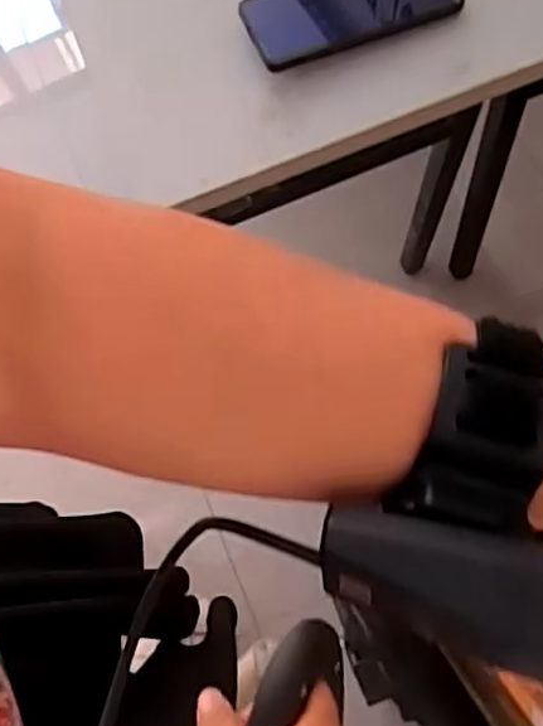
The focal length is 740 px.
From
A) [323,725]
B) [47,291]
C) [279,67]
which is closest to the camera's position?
[47,291]

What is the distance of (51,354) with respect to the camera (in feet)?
0.734

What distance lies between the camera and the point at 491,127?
35.26 inches

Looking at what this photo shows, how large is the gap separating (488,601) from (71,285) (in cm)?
15.1

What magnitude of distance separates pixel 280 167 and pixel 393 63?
119 mm

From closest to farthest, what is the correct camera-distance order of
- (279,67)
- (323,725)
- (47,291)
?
(47,291)
(323,725)
(279,67)

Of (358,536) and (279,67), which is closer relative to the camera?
(358,536)

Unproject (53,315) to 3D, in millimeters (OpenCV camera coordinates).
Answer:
(-66, -15, 220)

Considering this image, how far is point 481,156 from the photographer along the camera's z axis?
3.103 feet

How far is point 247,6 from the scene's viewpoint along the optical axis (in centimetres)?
57.8

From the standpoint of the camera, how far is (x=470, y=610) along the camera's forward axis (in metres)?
0.218

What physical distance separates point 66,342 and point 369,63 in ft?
1.395

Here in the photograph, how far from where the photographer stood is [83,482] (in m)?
1.039

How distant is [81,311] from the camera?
0.734ft

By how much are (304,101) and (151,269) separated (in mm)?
385

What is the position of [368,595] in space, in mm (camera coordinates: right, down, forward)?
(29, 69, 232)

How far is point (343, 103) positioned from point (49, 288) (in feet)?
1.316

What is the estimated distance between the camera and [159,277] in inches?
9.00

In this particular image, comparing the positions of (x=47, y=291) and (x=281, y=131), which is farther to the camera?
(x=281, y=131)

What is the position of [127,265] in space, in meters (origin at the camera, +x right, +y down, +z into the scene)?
(-0.045, -0.031, 0.227)

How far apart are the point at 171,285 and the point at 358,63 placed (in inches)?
15.75

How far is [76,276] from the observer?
0.223m
